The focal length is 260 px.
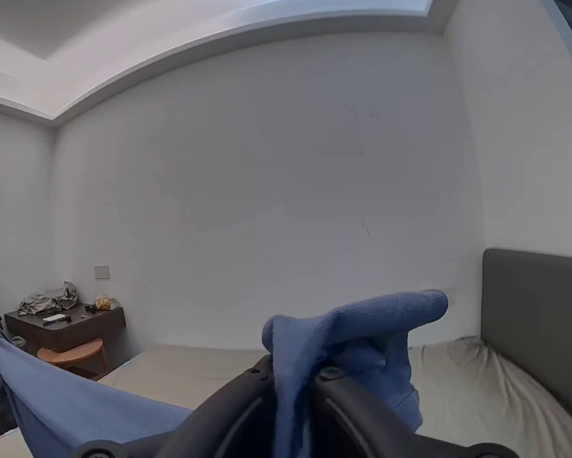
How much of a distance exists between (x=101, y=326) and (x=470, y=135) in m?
2.512

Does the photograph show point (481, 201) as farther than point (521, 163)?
Yes

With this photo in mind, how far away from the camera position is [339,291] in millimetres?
1323

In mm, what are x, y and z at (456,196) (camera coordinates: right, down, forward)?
(901, -185, 1212)

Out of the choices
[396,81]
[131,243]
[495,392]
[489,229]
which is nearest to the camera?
[495,392]

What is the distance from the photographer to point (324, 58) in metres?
1.359

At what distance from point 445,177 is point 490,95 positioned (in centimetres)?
51.2

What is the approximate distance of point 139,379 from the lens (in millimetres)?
1049

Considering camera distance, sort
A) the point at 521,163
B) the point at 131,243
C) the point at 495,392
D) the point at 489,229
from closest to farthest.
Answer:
the point at 495,392, the point at 521,163, the point at 489,229, the point at 131,243

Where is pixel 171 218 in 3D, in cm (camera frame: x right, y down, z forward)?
(-69.4, -7.1, 151.5)

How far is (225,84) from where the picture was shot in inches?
57.94

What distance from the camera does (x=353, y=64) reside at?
1326mm

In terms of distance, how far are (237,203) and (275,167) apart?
0.281m

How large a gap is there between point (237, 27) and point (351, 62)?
2.399 feet

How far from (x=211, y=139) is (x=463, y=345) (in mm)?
1826

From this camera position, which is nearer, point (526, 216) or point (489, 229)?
point (526, 216)

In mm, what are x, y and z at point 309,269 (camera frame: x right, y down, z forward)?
(119, 207, 1355)

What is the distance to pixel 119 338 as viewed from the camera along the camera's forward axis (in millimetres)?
1609

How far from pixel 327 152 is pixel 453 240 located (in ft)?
2.676

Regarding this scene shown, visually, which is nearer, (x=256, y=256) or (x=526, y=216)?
(x=526, y=216)

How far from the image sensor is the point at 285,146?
4.561 ft

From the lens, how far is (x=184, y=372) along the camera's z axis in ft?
3.750

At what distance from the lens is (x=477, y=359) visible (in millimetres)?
922
